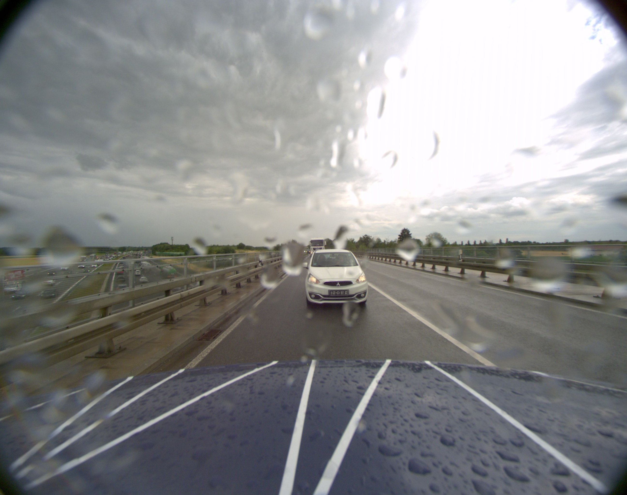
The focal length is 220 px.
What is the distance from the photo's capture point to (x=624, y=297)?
4.94 meters

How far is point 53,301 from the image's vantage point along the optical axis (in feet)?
128

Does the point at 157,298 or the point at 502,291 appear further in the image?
the point at 502,291

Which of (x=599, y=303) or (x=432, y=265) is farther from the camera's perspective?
(x=432, y=265)

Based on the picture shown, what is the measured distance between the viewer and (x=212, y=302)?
259 inches

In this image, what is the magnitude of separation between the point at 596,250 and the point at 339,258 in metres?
9.61

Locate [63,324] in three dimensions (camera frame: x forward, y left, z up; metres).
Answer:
(2.54, 2.90, -0.87)

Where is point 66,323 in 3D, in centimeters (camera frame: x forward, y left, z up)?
(256, 288, -85)

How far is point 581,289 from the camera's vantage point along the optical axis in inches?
225

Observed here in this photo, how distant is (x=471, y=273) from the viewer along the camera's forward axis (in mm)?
10285

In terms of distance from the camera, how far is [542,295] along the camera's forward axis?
655cm

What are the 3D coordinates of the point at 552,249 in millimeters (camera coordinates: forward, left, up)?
(9679, -10435, 31)

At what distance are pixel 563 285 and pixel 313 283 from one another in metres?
6.98

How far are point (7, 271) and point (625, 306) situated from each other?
9280 centimetres

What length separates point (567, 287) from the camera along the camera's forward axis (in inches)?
237

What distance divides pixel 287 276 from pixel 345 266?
6.88m

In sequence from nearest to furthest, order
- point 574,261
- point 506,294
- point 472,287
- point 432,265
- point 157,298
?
1. point 157,298
2. point 506,294
3. point 472,287
4. point 574,261
5. point 432,265

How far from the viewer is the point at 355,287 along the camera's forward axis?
18.7 ft

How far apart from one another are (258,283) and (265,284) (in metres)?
0.53

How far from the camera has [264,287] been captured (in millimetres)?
9224

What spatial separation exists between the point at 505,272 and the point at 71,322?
36.8ft

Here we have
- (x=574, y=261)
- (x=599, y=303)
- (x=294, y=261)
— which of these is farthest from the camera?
(x=294, y=261)

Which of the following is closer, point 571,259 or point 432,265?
point 571,259
